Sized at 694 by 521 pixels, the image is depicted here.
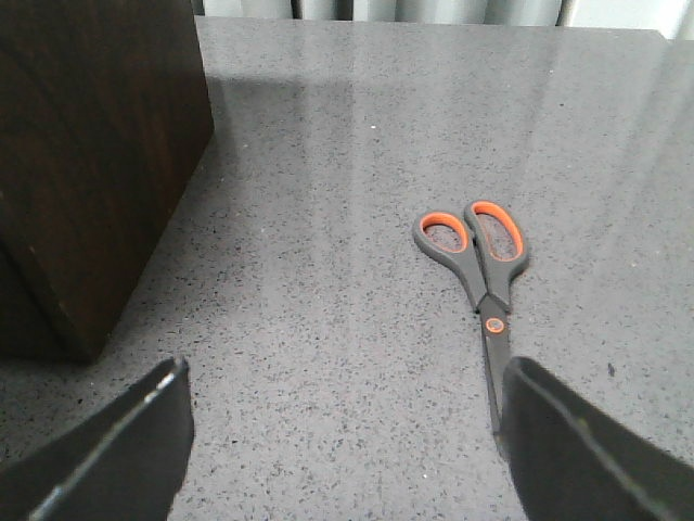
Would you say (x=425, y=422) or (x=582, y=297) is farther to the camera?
(x=582, y=297)

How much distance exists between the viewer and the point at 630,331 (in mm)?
332

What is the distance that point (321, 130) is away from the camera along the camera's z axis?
0.49 meters

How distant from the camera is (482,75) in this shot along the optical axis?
1.872 feet

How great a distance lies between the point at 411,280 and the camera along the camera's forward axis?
36.0 cm

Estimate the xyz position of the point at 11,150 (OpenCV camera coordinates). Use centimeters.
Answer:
(-14.1, -4.1, 22.2)

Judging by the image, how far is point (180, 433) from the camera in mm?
106

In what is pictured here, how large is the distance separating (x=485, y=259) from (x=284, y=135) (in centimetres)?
22.5

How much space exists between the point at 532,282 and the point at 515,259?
0.02 m

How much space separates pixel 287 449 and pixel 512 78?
456 mm

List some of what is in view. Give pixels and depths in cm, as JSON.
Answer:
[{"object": "dark wooden block", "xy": [88, 163], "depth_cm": 28.0}, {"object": "scissors", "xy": [483, 272], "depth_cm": 35.9}, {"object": "grey speckled counter", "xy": [326, 327], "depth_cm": 33.0}]

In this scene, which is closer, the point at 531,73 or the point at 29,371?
the point at 29,371

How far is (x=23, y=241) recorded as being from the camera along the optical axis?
0.775ft

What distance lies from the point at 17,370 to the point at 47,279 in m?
0.09

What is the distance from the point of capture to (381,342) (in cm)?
32.3

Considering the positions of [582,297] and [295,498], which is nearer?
[295,498]

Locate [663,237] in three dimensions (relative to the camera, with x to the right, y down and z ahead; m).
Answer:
(0.229, -0.009, 0.394)

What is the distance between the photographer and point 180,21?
1.256 ft
